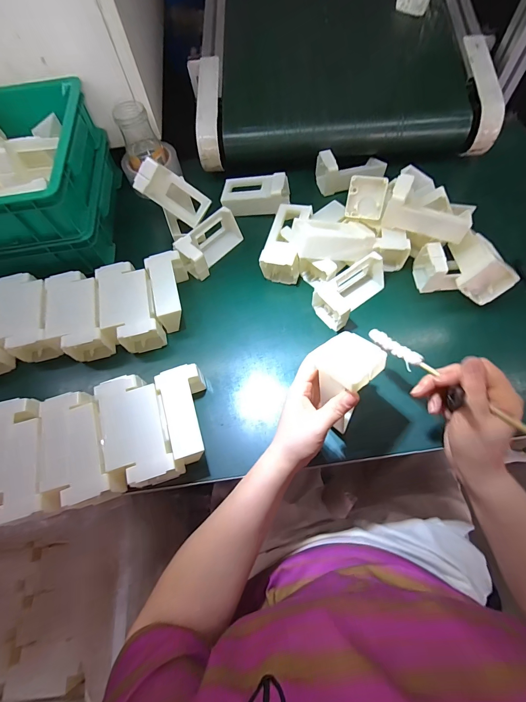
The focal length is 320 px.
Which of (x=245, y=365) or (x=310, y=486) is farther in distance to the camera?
(x=310, y=486)

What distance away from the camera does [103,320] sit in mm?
440

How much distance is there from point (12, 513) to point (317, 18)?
91.4cm

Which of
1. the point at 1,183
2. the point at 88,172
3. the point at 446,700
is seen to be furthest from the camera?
the point at 88,172

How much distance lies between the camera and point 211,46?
1.871 feet

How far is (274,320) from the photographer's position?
18.97 inches

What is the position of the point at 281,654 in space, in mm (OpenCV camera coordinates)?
(13, 212, 227)

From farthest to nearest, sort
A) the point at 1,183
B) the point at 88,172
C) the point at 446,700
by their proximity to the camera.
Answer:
the point at 88,172, the point at 1,183, the point at 446,700

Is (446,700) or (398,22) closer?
(446,700)

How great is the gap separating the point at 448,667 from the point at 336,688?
7.3 centimetres

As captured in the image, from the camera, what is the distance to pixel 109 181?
21.70 inches

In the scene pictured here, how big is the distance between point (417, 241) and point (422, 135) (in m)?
0.181

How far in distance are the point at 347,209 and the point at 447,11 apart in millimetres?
442

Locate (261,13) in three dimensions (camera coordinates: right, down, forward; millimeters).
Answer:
(-3, -626, 602)

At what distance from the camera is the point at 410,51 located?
561 millimetres

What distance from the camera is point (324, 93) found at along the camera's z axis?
54.8 cm

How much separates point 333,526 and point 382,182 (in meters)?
0.498

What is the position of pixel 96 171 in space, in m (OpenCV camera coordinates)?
(-0.265, -0.286, 0.517)

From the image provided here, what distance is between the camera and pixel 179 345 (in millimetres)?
478

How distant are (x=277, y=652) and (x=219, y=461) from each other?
19.8cm

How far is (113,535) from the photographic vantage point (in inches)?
19.82

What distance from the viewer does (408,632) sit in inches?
9.12

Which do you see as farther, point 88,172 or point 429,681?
point 88,172
